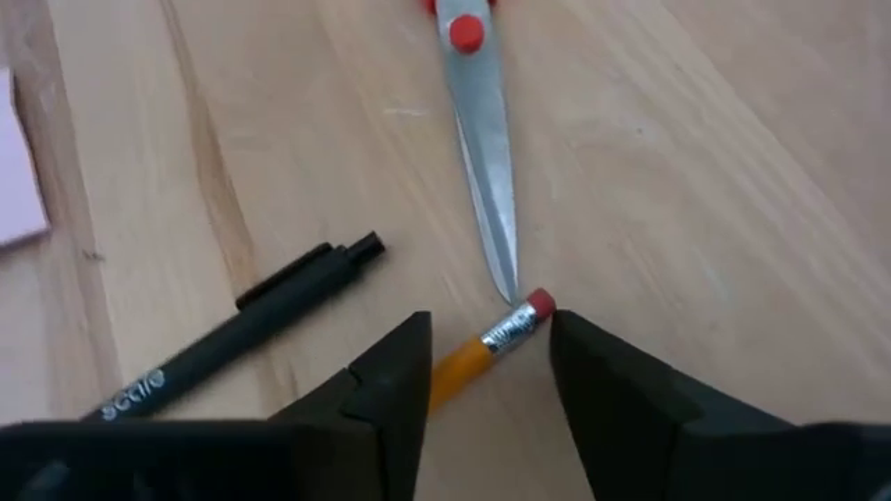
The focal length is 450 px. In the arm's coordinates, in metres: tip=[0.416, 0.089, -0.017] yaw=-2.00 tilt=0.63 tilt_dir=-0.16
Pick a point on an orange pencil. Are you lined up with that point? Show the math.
Orange pencil: pixel (471, 358)
Where the gripper would land if lowered straight down: (490, 329)
Error right in the picture: about -0.003 m
Error up in the picture: about -0.007 m
Picture right, in the arm's axes = (cos(yaw), sin(yaw)) = (cos(-2.00), sin(-2.00)) = (-0.416, -0.909)
Picture up, in the arm's axes = (-sin(yaw), cos(yaw)) = (0.909, -0.416)
Move = error right * picture right + error up * picture up = -0.003 * (-0.416, -0.909) + (-0.007) * (0.909, -0.416) = (-0.005, 0.006) m
Goal = tip + move = (0.416, 0.089) + (-0.005, 0.006) = (0.411, 0.095) m
Distance to move = sqrt((-0.005)^2 + 0.006^2) = 0.008 m
Lined up (within 0.02 m)? 0.008 < 0.02, so yes
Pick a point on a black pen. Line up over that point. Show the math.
Black pen: pixel (223, 354)
Where the gripper would land if lowered straight down: (490, 329)
Error right in the picture: about -0.061 m
Error up in the picture: about -0.006 m
Picture right, in the arm's axes = (cos(yaw), sin(yaw)) = (cos(-2.00), sin(-2.00)) = (-0.416, -0.909)
Picture up, in the arm's axes = (-sin(yaw), cos(yaw)) = (0.909, -0.416)
Move = error right * picture right + error up * picture up = -0.061 * (-0.416, -0.909) + (-0.006) * (0.909, -0.416) = (0.020, 0.058) m
Goal = tip + move = (0.416, 0.089) + (0.020, 0.058) = (0.436, 0.147) m
Distance to move = sqrt(0.020^2 + 0.058^2) = 0.061 m
Lined up before the move (within 0.02 m)? 0.061 >= 0.02, so no
